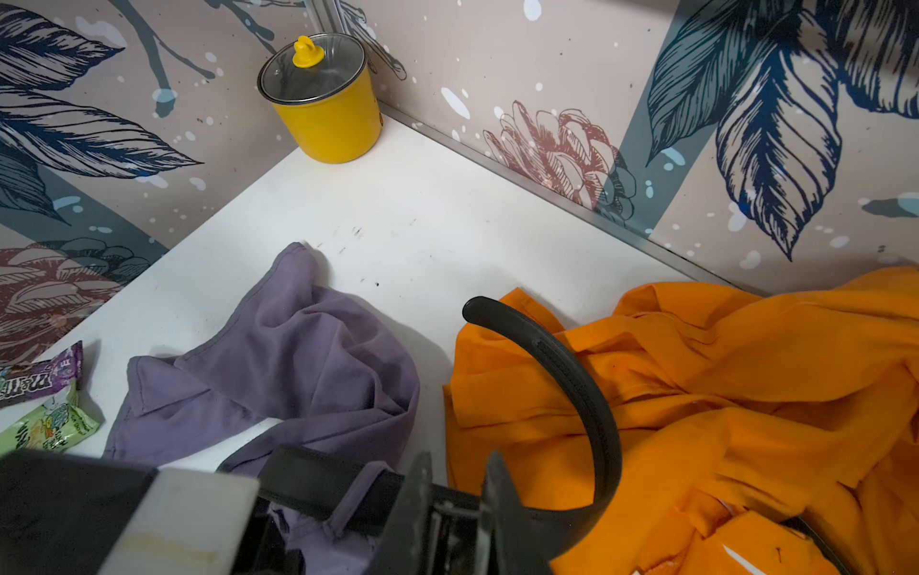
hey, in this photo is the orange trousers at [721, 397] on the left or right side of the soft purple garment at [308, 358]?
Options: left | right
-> right
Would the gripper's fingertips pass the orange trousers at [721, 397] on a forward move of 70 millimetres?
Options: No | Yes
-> No
